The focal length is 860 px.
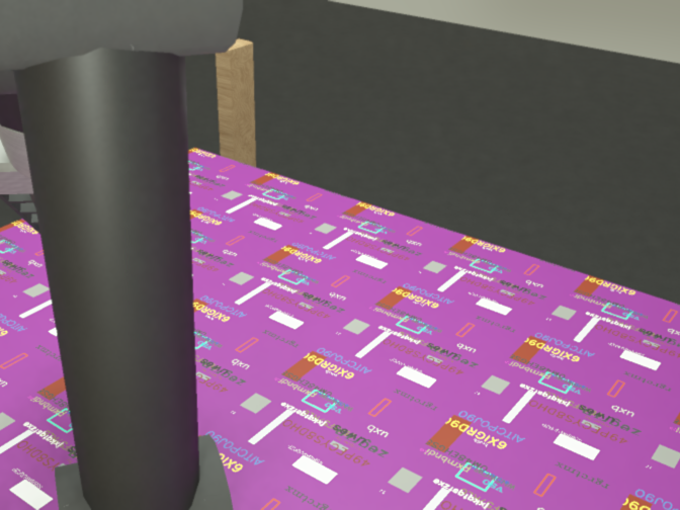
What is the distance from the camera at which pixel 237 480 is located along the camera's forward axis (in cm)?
70.7

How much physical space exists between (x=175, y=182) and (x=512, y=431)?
51.1 centimetres

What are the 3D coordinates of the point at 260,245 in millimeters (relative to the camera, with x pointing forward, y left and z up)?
(1067, 99, 12)

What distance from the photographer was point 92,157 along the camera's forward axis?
32.2 cm

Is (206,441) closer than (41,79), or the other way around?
(41,79)

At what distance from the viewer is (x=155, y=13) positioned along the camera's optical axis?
0.945 feet

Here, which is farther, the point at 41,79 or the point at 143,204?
the point at 143,204

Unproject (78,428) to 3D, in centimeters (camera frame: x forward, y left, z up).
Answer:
(42.7, 13.1, -8.7)

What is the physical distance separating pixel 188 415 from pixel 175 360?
44 mm

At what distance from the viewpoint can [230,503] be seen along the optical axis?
19.04 inches

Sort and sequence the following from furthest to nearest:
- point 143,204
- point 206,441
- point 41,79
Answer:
point 206,441 → point 143,204 → point 41,79

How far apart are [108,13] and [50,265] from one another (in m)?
0.130

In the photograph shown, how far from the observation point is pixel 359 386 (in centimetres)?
82.3

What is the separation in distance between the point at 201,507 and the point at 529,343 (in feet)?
1.636

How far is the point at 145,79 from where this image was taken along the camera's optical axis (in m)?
0.312

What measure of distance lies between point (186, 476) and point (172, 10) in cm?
26.4

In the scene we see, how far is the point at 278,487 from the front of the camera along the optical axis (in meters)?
0.702

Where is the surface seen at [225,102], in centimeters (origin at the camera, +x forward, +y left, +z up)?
(196.6, 26.4, 35.0)

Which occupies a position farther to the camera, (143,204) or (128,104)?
(143,204)

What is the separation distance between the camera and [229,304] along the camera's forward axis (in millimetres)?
945

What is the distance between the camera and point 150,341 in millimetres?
385

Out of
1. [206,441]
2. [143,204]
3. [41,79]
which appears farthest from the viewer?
[206,441]

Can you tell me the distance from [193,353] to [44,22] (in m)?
0.195
